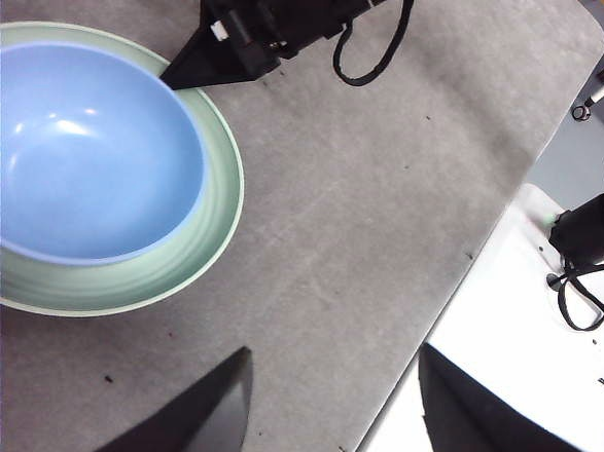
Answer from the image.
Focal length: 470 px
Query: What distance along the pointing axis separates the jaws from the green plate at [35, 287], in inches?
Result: That'd be 4.9 inches.
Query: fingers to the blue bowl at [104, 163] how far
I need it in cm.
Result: Roughly 25.2 centimetres.
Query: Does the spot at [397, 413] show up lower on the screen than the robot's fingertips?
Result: Yes.
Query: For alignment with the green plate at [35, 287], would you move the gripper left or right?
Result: Left.
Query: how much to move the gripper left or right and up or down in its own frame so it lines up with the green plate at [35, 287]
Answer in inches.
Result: Move the gripper 6.4 inches to the left and 1.5 inches down.
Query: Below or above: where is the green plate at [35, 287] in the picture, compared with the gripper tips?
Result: The green plate at [35, 287] appears above the gripper tips in the picture.
